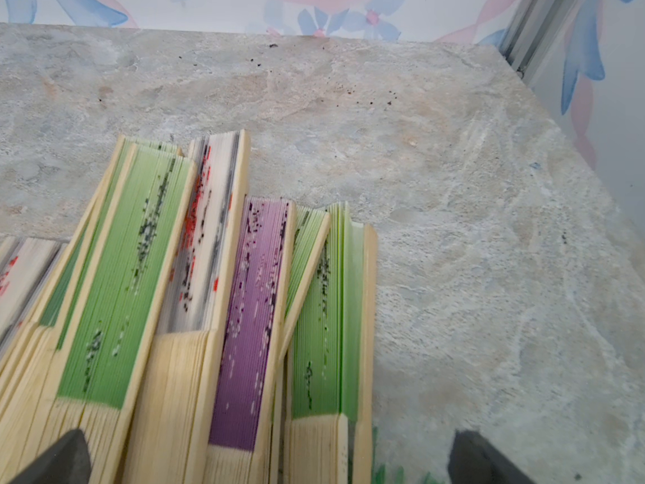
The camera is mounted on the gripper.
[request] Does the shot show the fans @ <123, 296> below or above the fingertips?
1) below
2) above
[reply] 2)
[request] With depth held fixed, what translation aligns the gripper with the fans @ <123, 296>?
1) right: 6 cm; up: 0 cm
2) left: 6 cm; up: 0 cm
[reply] 2)
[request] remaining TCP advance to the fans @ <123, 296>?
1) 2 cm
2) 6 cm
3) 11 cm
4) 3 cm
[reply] 2)
